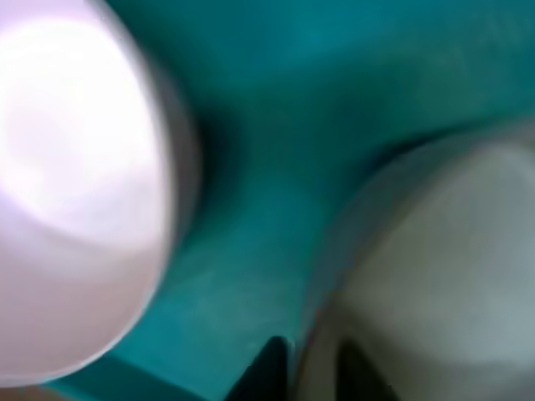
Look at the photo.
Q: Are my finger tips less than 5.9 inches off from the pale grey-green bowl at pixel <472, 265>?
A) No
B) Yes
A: B
